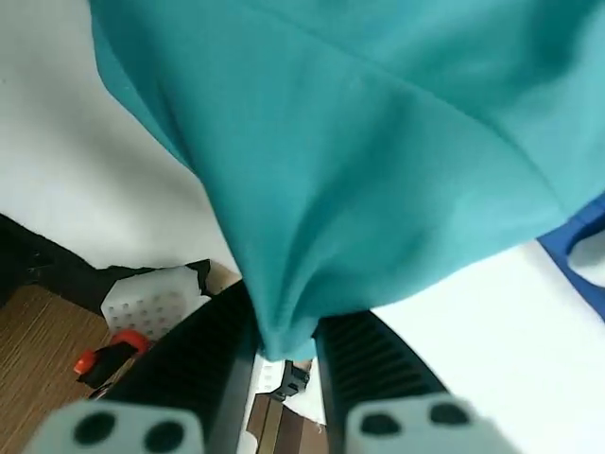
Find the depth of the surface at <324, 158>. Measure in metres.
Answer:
0.127 metres.
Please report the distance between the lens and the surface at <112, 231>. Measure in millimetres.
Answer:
206 millimetres.
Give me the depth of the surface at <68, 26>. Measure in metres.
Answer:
0.144 metres.
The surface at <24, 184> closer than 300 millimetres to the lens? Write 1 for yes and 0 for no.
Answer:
1
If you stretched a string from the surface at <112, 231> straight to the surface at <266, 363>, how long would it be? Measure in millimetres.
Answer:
107 millimetres.
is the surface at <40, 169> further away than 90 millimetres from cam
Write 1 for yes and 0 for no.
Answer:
1
